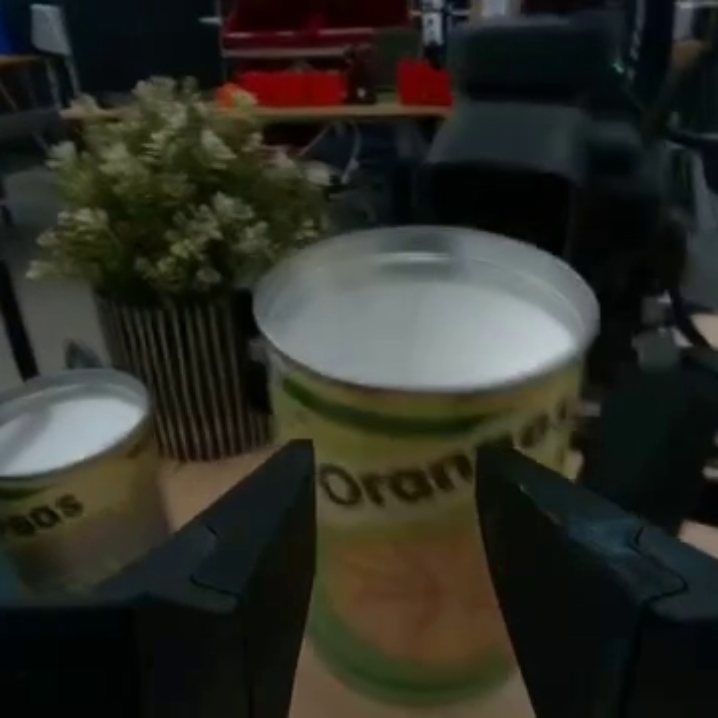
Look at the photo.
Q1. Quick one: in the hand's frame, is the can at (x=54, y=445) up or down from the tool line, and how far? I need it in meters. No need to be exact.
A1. 0.04 down

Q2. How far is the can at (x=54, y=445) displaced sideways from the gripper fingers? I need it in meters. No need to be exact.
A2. 0.11 left

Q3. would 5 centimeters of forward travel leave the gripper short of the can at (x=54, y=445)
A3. Yes

